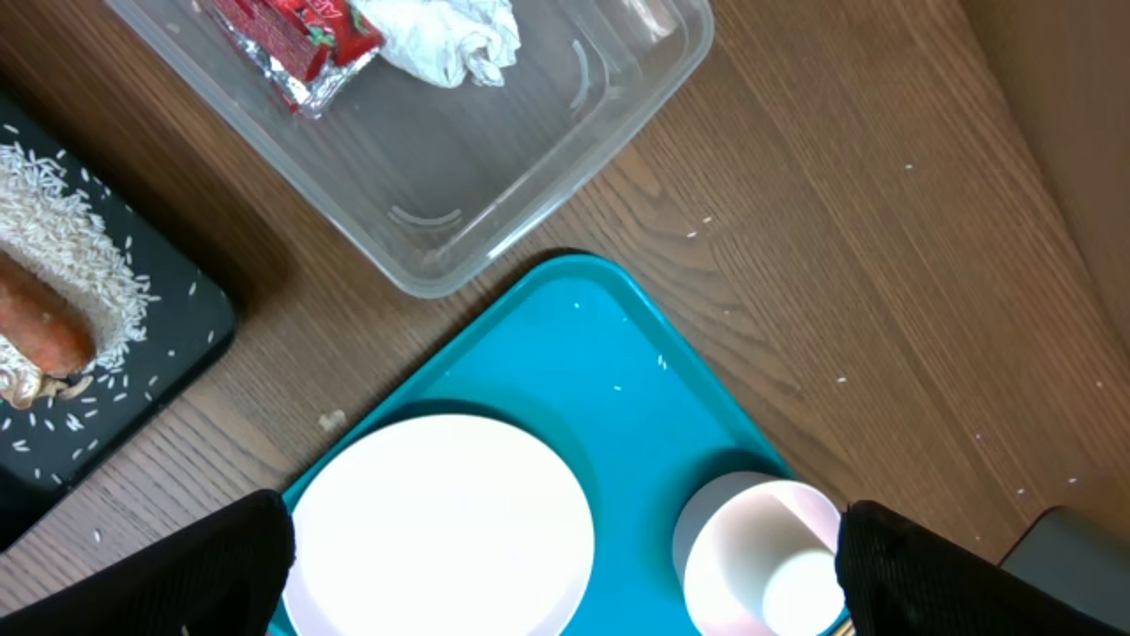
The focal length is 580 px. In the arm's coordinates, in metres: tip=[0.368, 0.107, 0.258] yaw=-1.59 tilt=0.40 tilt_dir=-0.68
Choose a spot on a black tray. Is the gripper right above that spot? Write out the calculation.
Black tray: pixel (189, 320)
Where the gripper would land: (456, 317)
Error right in the image ≈ -0.139 m
Error up in the image ≈ 0.003 m
Image right, in the arm's axes = (cos(yaw), sin(yaw)) = (cos(-1.59), sin(-1.59)) = (-0.019, -1.000)
Image up, in the arm's axes = (-sin(yaw), cos(yaw)) = (1.000, -0.019)
Move = error right × image right + error up × image up = -0.139 × (-0.019, -1.000) + 0.003 × (1.000, -0.019) = (0.006, 0.139) m
Goal = tip + move = (0.368, 0.107) + (0.006, 0.139) = (0.374, 0.246) m
Distance to move = √(0.006² + 0.139²) = 0.139 m
Lined up (within 0.02 m)? 0.139 ≥ 0.02, so no
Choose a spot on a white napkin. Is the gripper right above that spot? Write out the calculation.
White napkin: pixel (452, 36)
Where the gripper would land: (456, 317)
Error right in the image ≈ -0.003 m
Error up in the image ≈ 0.145 m
Image right, in the arm's axes = (cos(yaw), sin(yaw)) = (cos(-1.59), sin(-1.59)) = (-0.019, -1.000)
Image up, in the arm's axes = (-sin(yaw), cos(yaw)) = (1.000, -0.019)
Move = error right × image right + error up × image up = -0.003 × (-0.019, -1.000) + 0.145 × (1.000, -0.019) = (0.145, 0.000) m
Goal = tip + move = (0.368, 0.107) + (0.145, 0.000) = (0.513, 0.107) m
Distance to move = √(0.145² + 0.000²) = 0.145 m
Lined up (within 0.02 m)? 0.145 ≥ 0.02, so no
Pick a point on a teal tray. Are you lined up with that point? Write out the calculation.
Teal tray: pixel (571, 363)
Where the gripper would land: (456, 317)
Error right in the image ≈ 0.072 m
Error up in the image ≈ -0.031 m
Image right, in the arm's axes = (cos(yaw), sin(yaw)) = (cos(-1.59), sin(-1.59)) = (-0.019, -1.000)
Image up, in the arm's axes = (-sin(yaw), cos(yaw)) = (1.000, -0.019)
Move = error right × image right + error up × image up = 0.072 × (-0.019, -1.000) + (-0.031) × (1.000, -0.019) = (-0.032, -0.071) m
Goal = tip + move = (0.368, 0.107) + (-0.032, -0.071) = (0.336, 0.036) m
Distance to move = √((-0.032)² + (-0.071)²) = 0.078 m
Lined up (within 0.02 m)? 0.078 ≥ 0.02, so no
